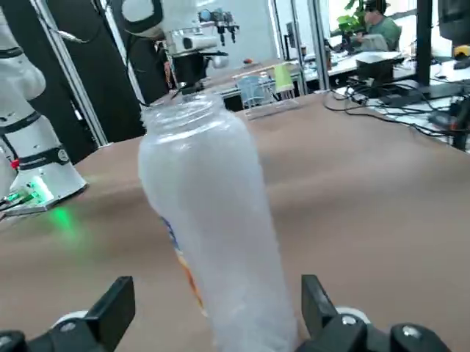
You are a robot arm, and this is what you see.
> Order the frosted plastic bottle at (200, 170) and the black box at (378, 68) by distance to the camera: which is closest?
the frosted plastic bottle
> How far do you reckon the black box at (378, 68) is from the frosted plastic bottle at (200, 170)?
102.8 centimetres
